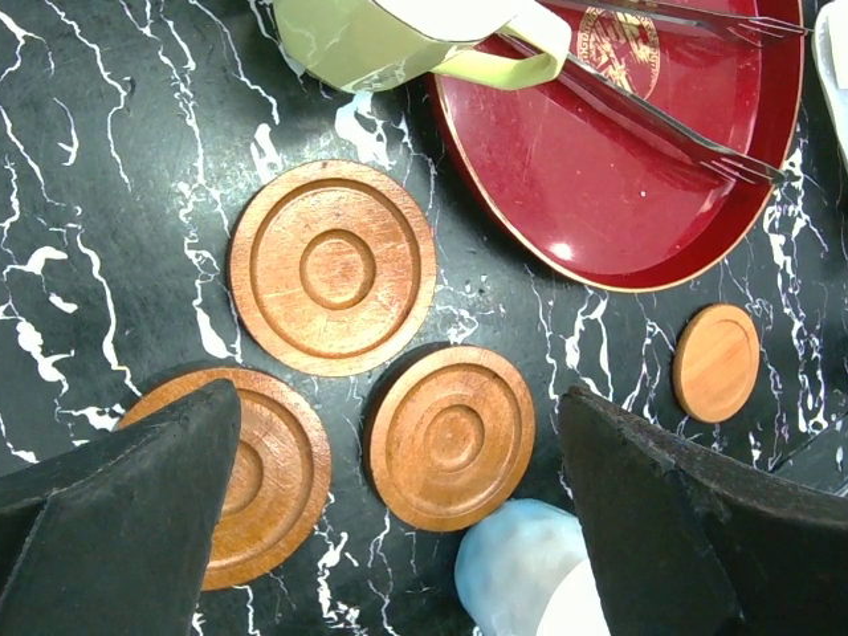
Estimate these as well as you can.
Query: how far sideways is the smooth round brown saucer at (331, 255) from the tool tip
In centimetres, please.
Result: Roughly 3.5 cm left for the smooth round brown saucer at (331, 255).
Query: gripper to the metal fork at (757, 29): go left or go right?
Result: Right, that's it.
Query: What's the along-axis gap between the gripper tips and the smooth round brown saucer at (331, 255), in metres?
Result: Roughly 0.132 m.
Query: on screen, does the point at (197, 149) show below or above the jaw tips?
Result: The point at (197, 149) appears above the jaw tips in the 2D image.
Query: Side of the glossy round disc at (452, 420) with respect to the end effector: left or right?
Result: I'd say right.
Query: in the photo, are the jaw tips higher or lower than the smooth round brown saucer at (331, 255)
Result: The jaw tips are lower in the photo.
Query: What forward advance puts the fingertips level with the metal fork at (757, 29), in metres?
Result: About 0.324 m.
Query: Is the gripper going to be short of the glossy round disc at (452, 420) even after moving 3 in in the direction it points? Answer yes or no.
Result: yes
